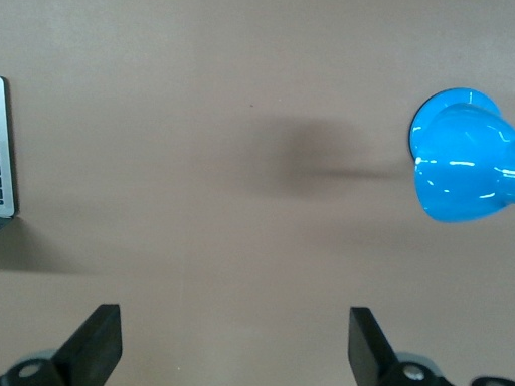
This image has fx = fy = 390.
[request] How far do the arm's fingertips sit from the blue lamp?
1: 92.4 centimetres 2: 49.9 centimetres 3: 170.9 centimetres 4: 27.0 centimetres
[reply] 4
